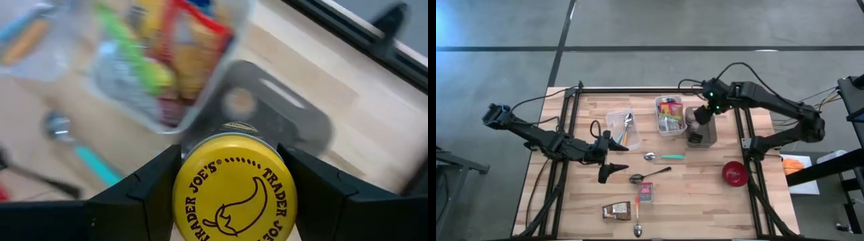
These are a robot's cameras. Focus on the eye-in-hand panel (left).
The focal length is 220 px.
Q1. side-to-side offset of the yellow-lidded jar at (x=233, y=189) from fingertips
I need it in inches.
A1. Maybe 0.1 in to the left.

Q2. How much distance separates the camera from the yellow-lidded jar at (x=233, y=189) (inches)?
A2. The depth is 3.1 in.

